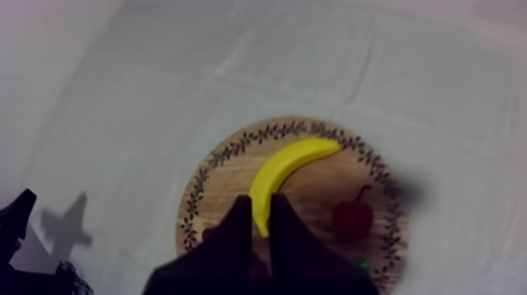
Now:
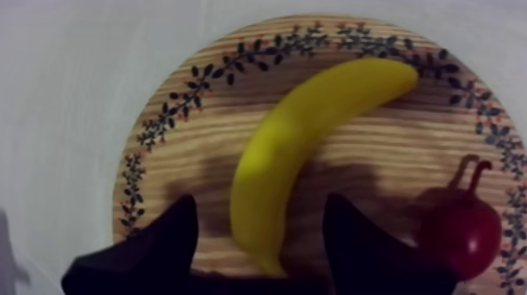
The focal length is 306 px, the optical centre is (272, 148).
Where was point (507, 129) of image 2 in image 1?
[387, 174]
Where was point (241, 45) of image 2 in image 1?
[268, 126]
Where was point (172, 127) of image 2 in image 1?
[228, 158]
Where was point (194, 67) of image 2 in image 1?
[245, 133]
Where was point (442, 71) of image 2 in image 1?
[356, 146]
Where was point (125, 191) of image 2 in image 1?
[194, 186]
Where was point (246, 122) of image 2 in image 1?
[264, 161]
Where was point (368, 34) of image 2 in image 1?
[325, 127]
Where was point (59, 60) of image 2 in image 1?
[163, 111]
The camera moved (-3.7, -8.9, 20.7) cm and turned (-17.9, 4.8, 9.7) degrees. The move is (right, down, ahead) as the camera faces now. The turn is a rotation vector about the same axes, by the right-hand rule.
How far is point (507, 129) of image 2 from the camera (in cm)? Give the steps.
Same point in image 1: (387, 174)
Lens distortion: too large to triangulate
Depth ≈ 14.4 cm
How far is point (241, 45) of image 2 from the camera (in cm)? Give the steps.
Same point in image 1: (268, 126)
Lens distortion: too large to triangulate
Depth ≈ 18.7 cm
